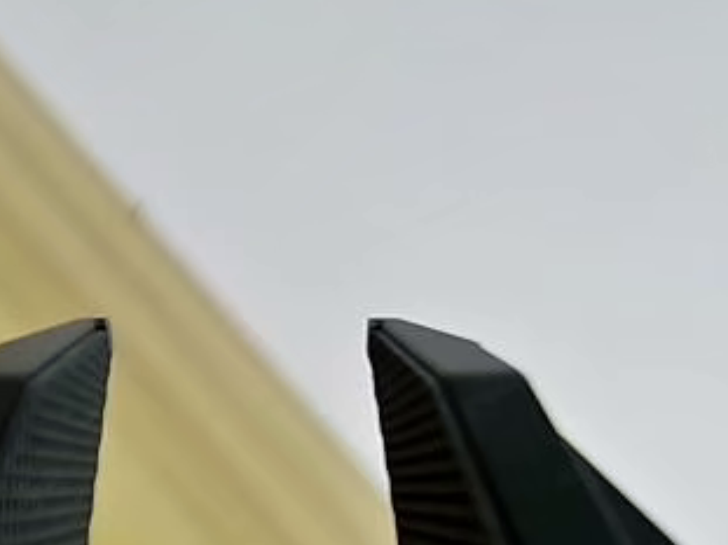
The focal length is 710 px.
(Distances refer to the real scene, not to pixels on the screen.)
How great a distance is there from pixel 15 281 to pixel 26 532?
420 mm

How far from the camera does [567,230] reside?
654mm

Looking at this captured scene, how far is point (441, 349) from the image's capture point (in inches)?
3.40

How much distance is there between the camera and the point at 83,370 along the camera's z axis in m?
0.083

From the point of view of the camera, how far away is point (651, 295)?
653 millimetres

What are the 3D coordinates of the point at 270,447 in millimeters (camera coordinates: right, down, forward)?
(-76, 143, 573)

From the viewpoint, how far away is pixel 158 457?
0.429 meters

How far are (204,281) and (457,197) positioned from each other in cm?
26.0

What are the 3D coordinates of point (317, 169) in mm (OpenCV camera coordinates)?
(-45, -98, 676)

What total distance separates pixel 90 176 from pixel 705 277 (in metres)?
0.559

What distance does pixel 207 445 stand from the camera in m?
0.490

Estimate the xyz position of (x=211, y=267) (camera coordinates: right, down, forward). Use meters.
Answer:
(-0.154, -0.005, 0.705)

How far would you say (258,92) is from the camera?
673 millimetres

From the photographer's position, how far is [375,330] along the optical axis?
9.7 centimetres

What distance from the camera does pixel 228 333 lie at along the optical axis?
26.96 inches
